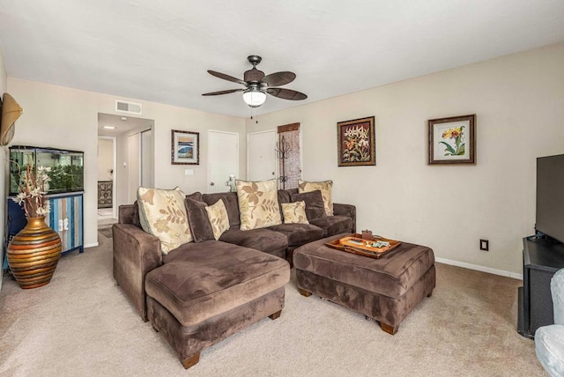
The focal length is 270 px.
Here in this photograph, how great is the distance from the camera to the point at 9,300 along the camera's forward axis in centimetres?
236

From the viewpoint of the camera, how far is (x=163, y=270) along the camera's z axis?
5.99 ft

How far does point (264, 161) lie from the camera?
573cm

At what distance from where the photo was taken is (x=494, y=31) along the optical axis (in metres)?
2.41

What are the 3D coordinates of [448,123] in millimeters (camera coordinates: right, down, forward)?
(2029, -787, 3303)

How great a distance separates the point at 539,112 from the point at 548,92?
19 centimetres

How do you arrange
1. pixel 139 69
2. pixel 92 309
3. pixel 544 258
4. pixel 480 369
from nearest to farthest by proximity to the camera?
1. pixel 480 369
2. pixel 544 258
3. pixel 92 309
4. pixel 139 69

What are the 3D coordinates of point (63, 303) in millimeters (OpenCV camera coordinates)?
(-1876, 989, 2338)

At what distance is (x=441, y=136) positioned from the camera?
3.37 metres

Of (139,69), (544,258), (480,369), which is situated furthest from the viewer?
(139,69)

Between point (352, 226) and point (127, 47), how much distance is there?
11.7 feet

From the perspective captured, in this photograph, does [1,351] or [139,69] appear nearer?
[1,351]

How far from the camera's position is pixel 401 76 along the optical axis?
11.6ft

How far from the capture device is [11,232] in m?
3.01

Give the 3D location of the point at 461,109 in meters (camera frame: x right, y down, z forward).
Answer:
(2.13, -0.94, 3.23)

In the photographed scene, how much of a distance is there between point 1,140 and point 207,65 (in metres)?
2.01

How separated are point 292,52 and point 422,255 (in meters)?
2.28

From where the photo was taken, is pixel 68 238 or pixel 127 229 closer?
pixel 127 229

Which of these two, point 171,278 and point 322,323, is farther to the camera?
point 322,323

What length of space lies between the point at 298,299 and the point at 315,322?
0.38 meters

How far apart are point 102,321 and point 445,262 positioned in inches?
143

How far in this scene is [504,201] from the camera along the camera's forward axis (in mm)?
2957

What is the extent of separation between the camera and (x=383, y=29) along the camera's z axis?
238 centimetres
